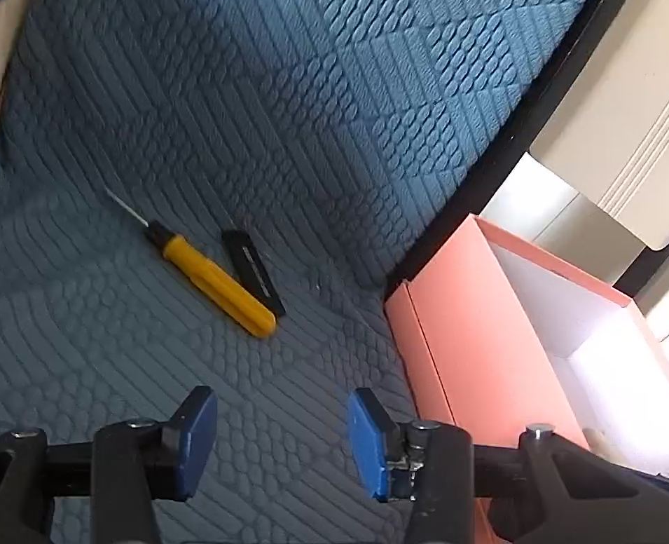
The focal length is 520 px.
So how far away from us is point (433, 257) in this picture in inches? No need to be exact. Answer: 17
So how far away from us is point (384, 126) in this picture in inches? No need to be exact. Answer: 15
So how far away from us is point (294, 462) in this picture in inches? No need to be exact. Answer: 12
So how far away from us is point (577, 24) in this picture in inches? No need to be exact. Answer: 14
